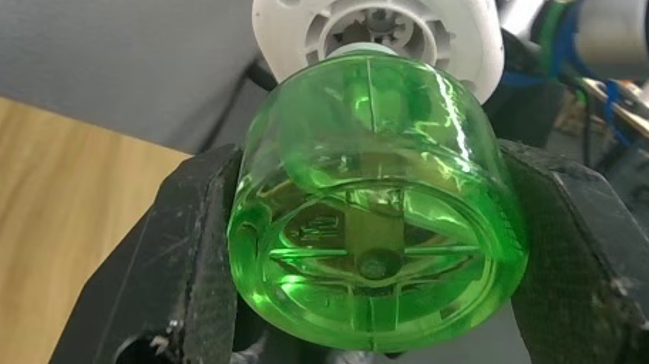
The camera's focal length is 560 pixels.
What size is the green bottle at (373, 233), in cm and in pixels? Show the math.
Real span: about 4.9 cm
Endpoints: (317, 64), (411, 347)
Span in the image = sqrt((411 - 317)^2 + (347 - 64)^2) = 298 px
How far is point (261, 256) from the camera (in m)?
0.083
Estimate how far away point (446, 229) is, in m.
0.078
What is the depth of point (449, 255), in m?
0.081
